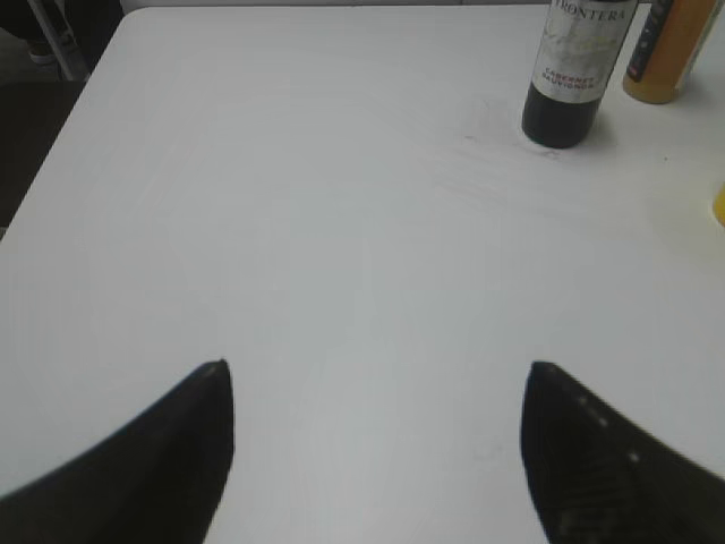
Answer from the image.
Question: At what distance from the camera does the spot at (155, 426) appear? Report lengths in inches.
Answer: 3.5

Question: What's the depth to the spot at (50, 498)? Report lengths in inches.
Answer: 2.8

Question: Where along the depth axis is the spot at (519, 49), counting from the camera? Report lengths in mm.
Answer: 578

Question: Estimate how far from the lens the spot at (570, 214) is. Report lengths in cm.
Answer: 42.9

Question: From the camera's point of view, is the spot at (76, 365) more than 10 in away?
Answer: Yes.

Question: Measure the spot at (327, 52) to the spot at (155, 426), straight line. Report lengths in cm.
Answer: 54.8

